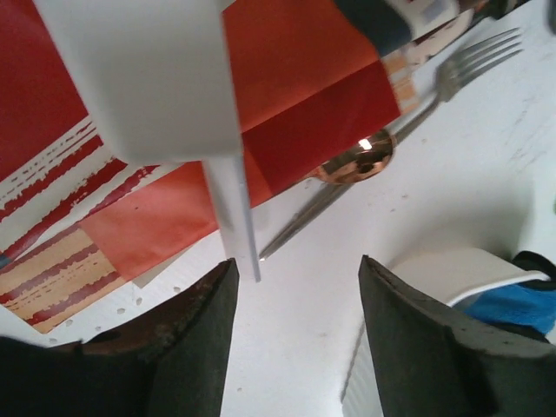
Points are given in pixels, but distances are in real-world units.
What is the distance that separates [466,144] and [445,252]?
4.14 inches

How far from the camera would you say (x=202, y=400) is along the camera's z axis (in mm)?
88

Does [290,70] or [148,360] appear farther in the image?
[290,70]

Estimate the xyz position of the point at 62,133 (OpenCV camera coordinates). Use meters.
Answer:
(-0.090, -0.032, 0.140)

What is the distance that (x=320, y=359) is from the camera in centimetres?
32.9

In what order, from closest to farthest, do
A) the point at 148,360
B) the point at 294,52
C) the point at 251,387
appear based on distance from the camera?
the point at 148,360
the point at 294,52
the point at 251,387

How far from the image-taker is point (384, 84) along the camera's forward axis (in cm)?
19.4

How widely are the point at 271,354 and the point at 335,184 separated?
6.49 inches

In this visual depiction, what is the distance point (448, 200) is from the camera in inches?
11.59

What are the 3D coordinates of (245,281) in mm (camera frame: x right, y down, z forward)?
(-24, 52, 250)

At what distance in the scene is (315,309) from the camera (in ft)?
0.964

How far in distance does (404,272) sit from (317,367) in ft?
0.425

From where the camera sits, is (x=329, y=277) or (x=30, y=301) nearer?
(x=30, y=301)

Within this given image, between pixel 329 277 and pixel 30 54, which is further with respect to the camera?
pixel 329 277

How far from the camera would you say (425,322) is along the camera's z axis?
77 millimetres

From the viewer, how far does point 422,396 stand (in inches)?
3.07

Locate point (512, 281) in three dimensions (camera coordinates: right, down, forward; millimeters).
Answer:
(186, 57, 266)

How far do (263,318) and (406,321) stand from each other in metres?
0.202

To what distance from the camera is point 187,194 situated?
0.175 meters

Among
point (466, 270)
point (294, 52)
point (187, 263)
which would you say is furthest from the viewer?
point (466, 270)

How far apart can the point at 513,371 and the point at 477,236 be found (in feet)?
1.087

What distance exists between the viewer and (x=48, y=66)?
0.443 feet

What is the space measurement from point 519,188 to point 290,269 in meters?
0.244
